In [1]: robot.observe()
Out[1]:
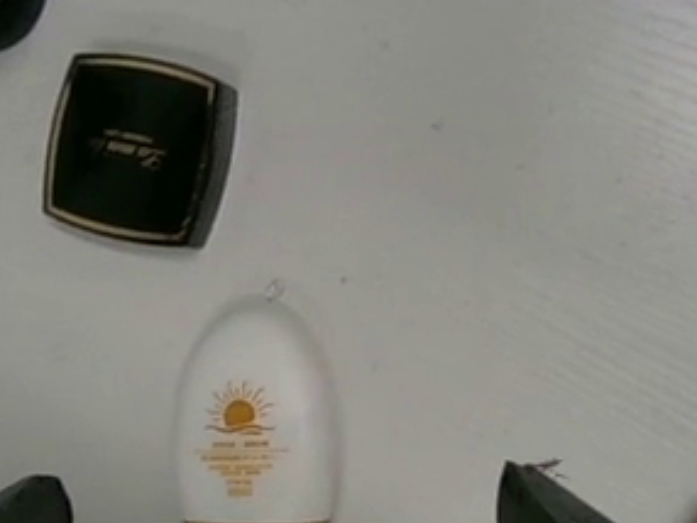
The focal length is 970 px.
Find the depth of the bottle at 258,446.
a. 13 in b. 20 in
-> a
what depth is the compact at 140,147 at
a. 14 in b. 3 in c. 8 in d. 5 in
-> a
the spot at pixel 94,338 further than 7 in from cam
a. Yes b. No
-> a
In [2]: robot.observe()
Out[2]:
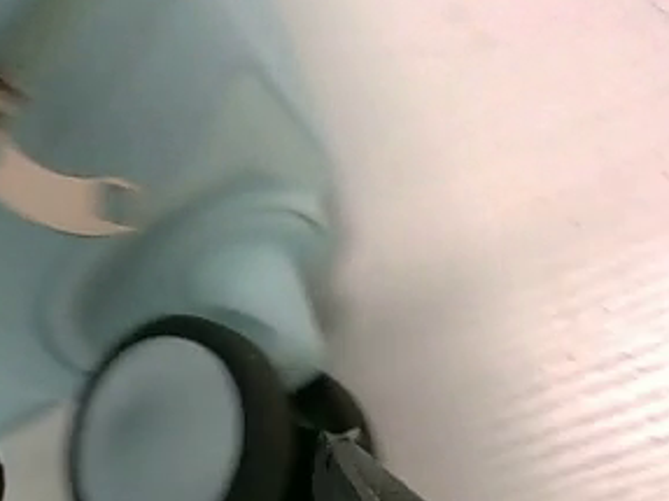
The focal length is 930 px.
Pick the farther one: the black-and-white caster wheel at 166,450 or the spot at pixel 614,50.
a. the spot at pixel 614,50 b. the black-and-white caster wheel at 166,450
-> a
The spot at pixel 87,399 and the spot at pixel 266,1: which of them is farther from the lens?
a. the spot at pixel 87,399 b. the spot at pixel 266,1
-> b
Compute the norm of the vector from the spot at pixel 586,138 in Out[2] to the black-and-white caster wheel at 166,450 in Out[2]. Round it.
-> 5 in.
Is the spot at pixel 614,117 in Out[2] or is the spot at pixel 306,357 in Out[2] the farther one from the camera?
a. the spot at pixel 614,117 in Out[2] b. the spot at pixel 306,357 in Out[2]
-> a
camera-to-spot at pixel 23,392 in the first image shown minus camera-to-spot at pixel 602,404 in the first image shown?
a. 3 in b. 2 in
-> b
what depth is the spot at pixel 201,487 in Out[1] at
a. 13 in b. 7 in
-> a
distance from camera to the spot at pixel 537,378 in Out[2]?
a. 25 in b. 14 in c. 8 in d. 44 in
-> c
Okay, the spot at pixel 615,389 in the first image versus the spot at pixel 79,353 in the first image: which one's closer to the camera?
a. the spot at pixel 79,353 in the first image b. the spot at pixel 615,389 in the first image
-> b
